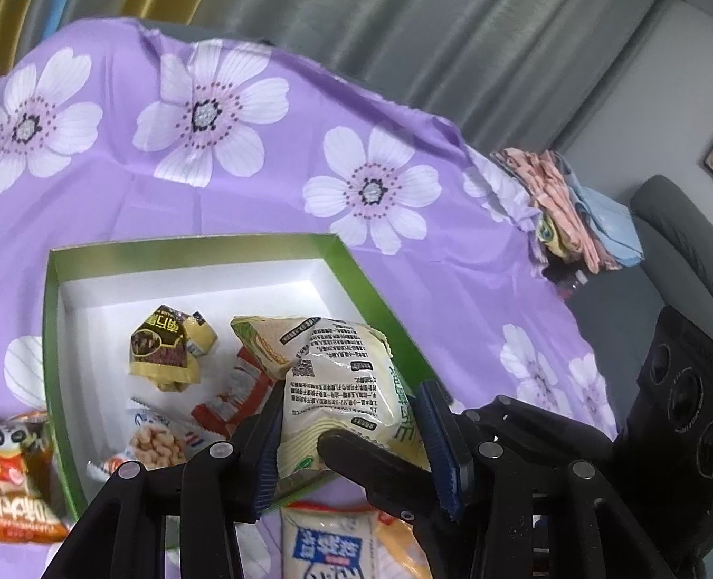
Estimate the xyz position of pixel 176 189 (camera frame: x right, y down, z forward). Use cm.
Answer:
(-23.2, -13.2, 36.0)

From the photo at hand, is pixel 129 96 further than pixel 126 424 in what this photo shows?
Yes

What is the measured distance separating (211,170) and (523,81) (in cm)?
115.3

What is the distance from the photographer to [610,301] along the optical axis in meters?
0.68

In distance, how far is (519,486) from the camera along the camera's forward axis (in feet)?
0.19

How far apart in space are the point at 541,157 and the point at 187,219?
2.837 feet

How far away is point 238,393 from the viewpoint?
0.711ft

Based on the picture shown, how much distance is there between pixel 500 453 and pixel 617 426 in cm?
86.9

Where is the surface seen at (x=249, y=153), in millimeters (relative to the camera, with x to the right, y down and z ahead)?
(-157, -201, 433)

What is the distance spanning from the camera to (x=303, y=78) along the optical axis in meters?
0.41

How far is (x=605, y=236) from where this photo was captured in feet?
2.29

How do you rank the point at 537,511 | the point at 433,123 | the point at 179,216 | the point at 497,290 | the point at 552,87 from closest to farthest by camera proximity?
the point at 537,511, the point at 179,216, the point at 433,123, the point at 497,290, the point at 552,87

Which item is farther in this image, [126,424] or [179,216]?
[179,216]

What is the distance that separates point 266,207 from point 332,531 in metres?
0.41

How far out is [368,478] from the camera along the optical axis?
9.2cm

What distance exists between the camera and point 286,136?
0.44 metres

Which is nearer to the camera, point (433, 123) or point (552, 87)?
point (433, 123)

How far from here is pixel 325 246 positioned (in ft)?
1.09

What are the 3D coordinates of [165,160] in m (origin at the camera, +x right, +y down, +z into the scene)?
(-0.273, -0.187, 0.382)

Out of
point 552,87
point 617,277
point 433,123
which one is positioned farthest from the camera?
point 552,87

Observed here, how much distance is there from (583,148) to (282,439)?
5.368 feet

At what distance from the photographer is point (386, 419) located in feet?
0.34

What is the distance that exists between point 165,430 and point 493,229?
0.62 meters
